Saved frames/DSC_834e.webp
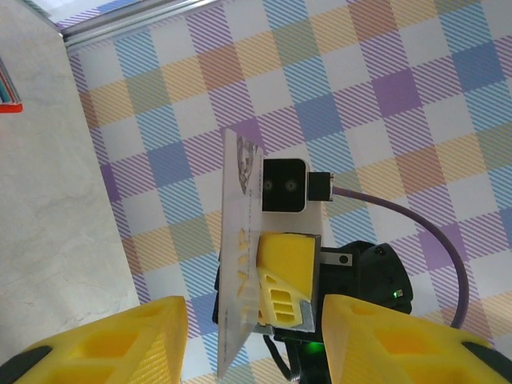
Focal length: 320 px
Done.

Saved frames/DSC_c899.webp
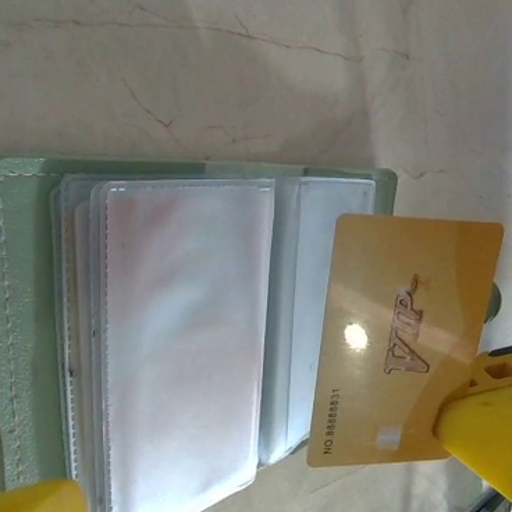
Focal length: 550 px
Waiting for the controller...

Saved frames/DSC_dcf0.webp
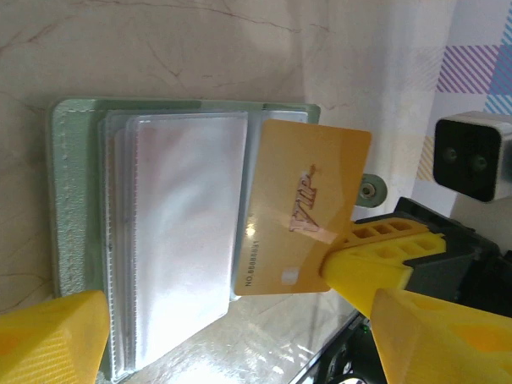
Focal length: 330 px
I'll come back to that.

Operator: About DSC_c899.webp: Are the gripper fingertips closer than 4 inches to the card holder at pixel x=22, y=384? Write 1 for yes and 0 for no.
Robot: 1
